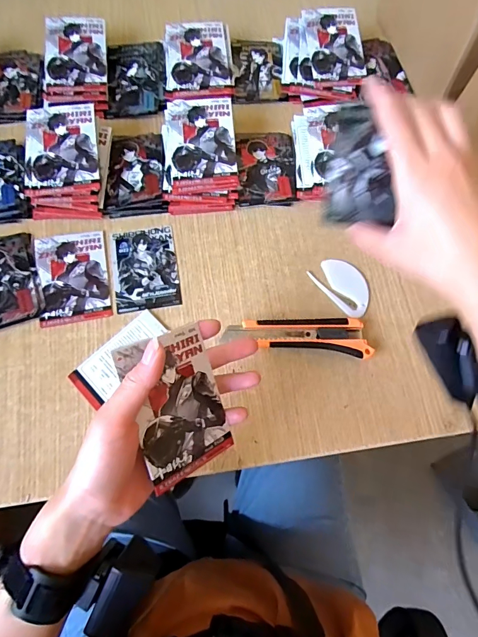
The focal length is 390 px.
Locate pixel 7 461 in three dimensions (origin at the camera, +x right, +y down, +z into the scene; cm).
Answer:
(-21.6, 13.4, 36.6)

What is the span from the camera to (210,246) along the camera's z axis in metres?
0.447

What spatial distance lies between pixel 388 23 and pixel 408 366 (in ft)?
1.705

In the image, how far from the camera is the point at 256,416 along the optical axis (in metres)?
0.385

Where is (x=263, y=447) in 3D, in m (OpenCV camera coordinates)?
(0.024, 0.124, 0.376)

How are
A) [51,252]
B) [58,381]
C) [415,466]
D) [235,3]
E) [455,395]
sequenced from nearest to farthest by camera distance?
[455,395], [58,381], [51,252], [235,3], [415,466]

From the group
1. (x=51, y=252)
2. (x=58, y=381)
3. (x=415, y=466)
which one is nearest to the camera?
(x=58, y=381)

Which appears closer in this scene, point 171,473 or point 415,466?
point 171,473

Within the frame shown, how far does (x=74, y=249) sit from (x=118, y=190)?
88mm

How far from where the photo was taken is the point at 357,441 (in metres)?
0.382

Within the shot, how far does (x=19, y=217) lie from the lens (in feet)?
1.484

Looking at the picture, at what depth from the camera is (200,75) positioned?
1.664 ft

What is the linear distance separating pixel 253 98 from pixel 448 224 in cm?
36.9

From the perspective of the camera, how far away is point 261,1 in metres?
0.591

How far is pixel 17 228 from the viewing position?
17.40 inches

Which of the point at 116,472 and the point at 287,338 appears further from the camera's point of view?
the point at 287,338

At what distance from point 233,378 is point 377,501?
92.3 cm

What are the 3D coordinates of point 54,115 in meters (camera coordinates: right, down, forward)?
(-0.213, -0.234, 0.451)

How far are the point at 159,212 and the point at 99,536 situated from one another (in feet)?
1.090

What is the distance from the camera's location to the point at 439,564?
93.7 cm

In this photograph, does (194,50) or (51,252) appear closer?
(51,252)

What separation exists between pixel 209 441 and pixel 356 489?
91.3cm

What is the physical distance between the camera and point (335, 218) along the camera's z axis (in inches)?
13.41
